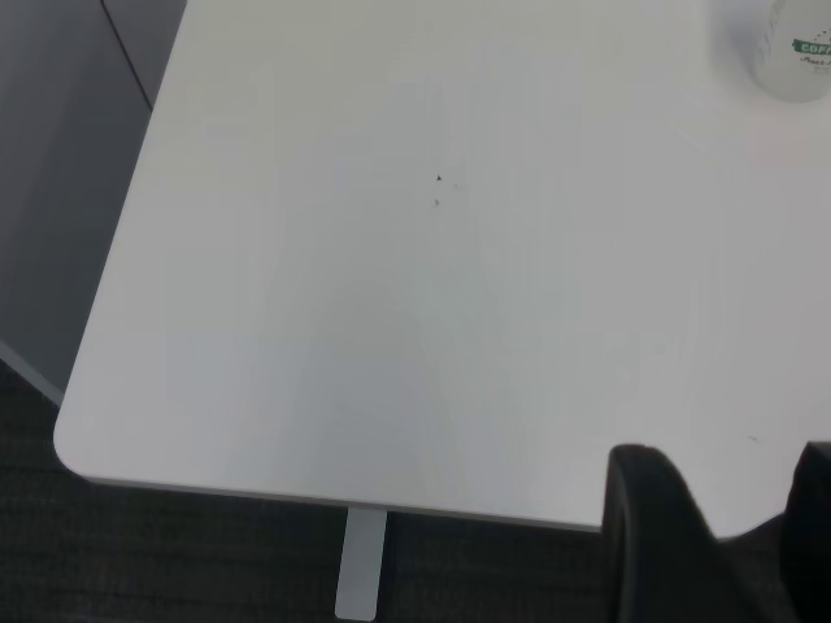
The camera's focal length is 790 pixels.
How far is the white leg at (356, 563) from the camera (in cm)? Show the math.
True span ≈ 6.5 cm
Endpoints: (341, 562), (381, 567)
Apparent span = √((381 − 341)² + (567 − 562)²) = 40 px
Depth = focal length × true span ÷ apparent span = 790 × 6.5 ÷ 40 = 128.4 cm
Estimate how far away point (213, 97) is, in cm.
60.4
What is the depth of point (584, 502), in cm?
46.6
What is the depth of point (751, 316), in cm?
51.5
